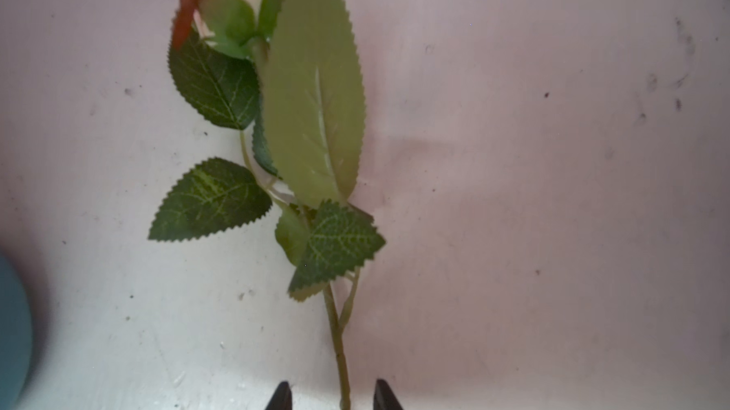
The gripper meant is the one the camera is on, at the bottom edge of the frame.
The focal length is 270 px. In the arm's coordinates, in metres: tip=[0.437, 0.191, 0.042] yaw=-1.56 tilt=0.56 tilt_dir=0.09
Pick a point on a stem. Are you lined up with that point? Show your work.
Stem: pixel (342, 356)
Spot straight below the gripper: (327, 367)
Gap right in the picture ≈ 0.007 m
Gap up in the picture ≈ 0.004 m
Picture right, in the arm's axes = (cos(yaw), sin(yaw)) = (cos(-1.56), sin(-1.56)) = (0.011, -1.000)
Picture up, in the arm's axes = (-sin(yaw), cos(yaw)) = (1.000, 0.011)
Move = gap right × picture right + gap up × picture up = 0.007 × (0.011, -1.000) + 0.004 × (1.000, 0.011) = (0.004, -0.007) m
New position = tip + move = (0.437, 0.191) + (0.004, -0.007) = (0.441, 0.184) m
Length of the move = √(0.004² + (-0.007)²) = 0.008 m
Lined up (within 0.02 m)? 0.008 < 0.02, so yes
